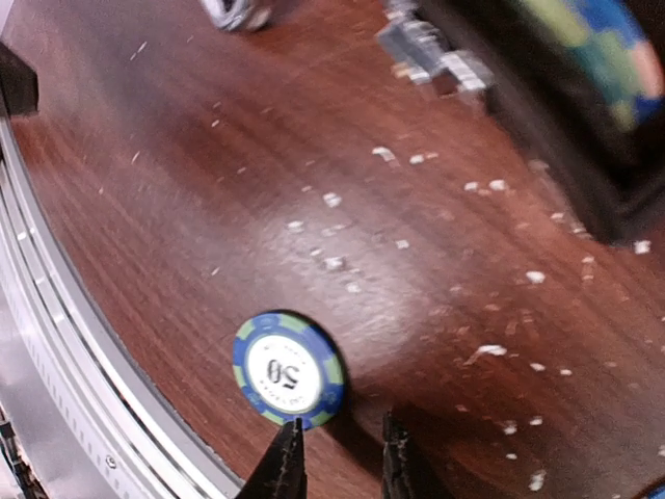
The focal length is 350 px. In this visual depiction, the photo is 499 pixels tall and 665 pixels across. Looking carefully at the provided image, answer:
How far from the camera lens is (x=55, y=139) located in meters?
0.167

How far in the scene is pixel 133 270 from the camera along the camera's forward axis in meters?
0.134

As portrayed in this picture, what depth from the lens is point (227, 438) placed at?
121 mm

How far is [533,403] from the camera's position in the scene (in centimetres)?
7.6

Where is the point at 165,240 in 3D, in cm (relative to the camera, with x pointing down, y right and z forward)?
(-0.2, -6.5, 12.3)

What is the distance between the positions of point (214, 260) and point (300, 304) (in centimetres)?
3.5

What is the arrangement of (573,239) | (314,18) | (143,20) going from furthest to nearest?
(143,20) → (314,18) → (573,239)

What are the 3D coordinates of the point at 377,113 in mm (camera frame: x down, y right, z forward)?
(-34, 10, 86)

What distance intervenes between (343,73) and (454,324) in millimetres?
73

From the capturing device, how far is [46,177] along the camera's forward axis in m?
0.175

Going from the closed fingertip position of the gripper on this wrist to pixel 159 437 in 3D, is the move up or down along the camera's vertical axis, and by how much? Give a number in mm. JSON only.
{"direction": "down", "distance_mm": 41}

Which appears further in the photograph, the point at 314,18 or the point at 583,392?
the point at 314,18

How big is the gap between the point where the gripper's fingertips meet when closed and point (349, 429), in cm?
0.7

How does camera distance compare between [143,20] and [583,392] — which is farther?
[143,20]

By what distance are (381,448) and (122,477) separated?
0.195 meters

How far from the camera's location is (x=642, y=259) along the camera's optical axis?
0.205 feet

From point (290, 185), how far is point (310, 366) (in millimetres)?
53

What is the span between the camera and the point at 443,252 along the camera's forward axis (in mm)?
83

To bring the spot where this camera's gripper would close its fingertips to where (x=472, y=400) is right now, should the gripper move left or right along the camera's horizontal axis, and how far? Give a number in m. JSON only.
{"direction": "right", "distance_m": 0.034}

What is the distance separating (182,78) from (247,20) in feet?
0.139

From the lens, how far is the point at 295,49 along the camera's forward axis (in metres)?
0.094

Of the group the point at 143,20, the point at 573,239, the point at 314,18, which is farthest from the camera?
the point at 143,20

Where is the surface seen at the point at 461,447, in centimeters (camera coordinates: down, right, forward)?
(5.7, 3.5, 8.5)

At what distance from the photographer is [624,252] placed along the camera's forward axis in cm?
6.4

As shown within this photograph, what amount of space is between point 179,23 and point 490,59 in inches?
5.04

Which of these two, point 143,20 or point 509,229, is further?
point 143,20

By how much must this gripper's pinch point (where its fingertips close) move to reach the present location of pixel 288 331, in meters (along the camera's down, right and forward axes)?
(-0.030, -0.016, 0.009)
